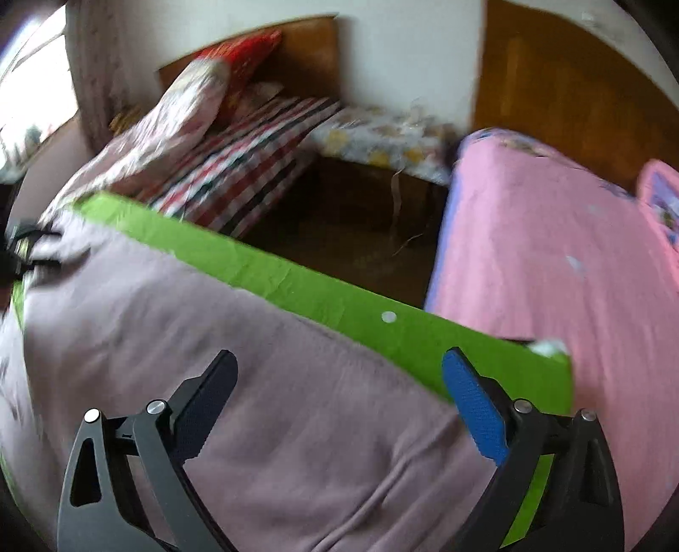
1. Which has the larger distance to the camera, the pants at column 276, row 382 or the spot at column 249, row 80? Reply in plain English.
The spot at column 249, row 80 is further away.
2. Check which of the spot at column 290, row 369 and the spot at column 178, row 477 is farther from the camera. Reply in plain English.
The spot at column 290, row 369 is the more distant one.
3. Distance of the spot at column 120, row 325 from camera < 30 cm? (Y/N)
Y.
